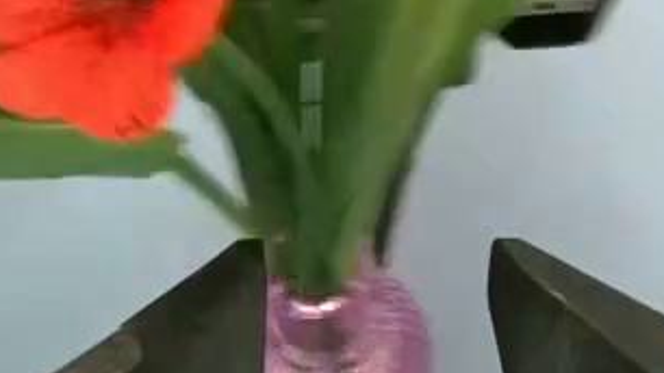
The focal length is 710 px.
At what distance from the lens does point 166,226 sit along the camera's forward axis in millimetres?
355

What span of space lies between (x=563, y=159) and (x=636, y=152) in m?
0.038

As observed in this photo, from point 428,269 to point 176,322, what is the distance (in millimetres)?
263

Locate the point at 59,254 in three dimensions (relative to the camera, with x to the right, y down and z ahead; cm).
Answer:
(-13.6, 3.4, 34.7)

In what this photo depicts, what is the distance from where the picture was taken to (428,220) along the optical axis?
0.350 meters

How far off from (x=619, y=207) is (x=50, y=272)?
0.280 m

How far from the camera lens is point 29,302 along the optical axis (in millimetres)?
330

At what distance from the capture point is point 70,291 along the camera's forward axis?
333 millimetres

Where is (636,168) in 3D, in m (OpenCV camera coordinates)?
(0.156, -0.010, 0.364)

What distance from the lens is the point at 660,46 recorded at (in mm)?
424

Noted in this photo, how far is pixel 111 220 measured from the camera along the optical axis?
35.9cm

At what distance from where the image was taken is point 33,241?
0.353m

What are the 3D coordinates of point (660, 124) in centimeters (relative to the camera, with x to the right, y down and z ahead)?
(17.8, -3.4, 38.3)

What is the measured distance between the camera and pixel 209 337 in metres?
0.074

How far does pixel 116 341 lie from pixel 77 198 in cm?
31.6

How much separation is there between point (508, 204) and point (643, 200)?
0.065m

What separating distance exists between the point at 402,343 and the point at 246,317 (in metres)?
0.133

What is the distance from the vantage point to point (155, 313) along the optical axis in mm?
80
